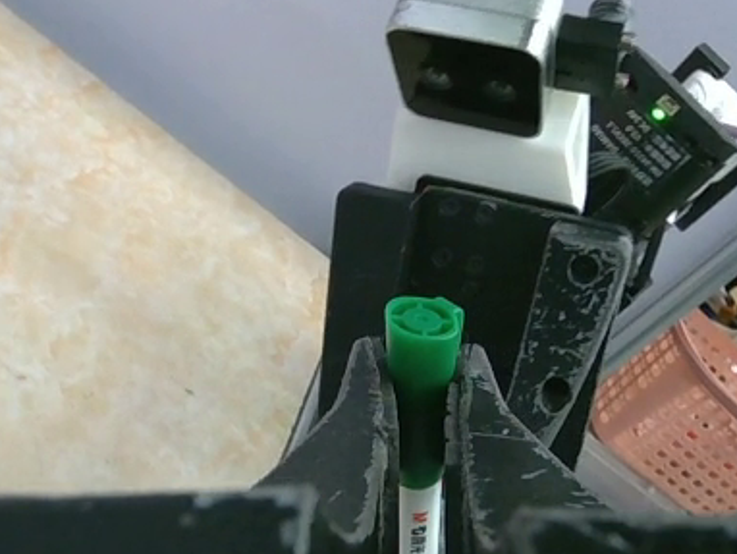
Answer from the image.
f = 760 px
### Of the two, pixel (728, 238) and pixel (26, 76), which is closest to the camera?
pixel (26, 76)

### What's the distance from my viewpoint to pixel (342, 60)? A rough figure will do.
approx. 77 cm

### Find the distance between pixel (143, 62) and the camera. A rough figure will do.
approx. 80 cm

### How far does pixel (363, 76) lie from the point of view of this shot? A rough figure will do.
approx. 77 cm

